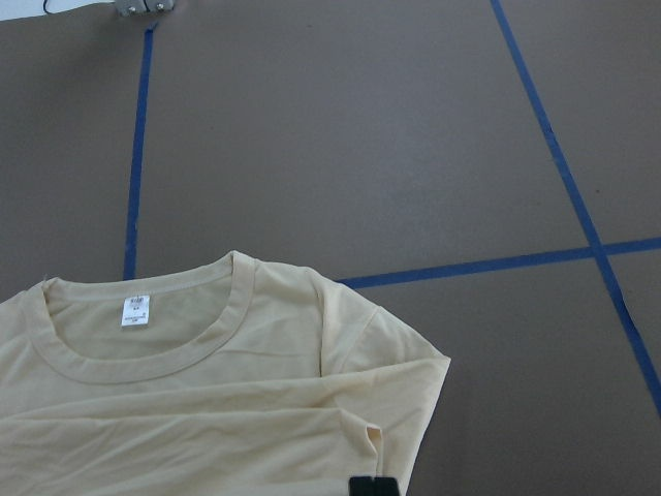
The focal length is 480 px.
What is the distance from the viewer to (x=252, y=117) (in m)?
0.48

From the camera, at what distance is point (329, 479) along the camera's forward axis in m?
0.33

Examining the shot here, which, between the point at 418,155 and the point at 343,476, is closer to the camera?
the point at 343,476

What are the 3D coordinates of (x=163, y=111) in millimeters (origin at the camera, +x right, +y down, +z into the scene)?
(-175, -141, 497)

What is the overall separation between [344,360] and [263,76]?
318 millimetres

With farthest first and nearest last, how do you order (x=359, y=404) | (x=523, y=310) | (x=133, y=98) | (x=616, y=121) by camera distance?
1. (x=133, y=98)
2. (x=616, y=121)
3. (x=523, y=310)
4. (x=359, y=404)

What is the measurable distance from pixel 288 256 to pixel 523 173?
0.744ft

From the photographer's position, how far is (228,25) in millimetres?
554

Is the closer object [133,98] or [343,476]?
[343,476]

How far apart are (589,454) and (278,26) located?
0.51 meters

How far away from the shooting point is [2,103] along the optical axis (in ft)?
1.69

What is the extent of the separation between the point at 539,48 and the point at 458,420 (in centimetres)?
39.9

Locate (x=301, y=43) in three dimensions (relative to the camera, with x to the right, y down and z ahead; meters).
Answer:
(-0.034, -0.226, 0.533)

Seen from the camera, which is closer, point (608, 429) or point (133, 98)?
point (608, 429)

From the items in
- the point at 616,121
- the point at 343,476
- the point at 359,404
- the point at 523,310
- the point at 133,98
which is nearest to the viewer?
the point at 343,476

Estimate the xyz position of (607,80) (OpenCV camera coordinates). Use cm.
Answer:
(28.0, -16.9, 48.4)

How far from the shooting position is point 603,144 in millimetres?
447

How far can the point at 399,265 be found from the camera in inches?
15.73

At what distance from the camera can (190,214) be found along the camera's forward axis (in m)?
0.43

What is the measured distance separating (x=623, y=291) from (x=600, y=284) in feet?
0.06

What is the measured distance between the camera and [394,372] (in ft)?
1.15

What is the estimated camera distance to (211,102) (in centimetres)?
49.9

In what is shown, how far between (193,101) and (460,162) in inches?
11.01
